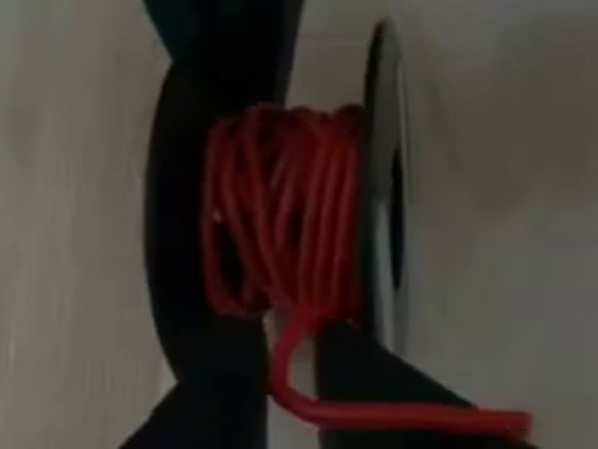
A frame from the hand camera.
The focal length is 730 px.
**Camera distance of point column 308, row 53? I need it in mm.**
187 millimeters

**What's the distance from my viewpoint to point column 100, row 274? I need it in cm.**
17.9 centimeters

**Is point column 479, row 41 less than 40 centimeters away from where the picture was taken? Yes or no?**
yes

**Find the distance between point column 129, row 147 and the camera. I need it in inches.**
7.5 inches

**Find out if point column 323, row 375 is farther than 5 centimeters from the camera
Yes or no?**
yes

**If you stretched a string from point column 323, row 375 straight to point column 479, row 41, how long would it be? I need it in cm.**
11.2 centimeters

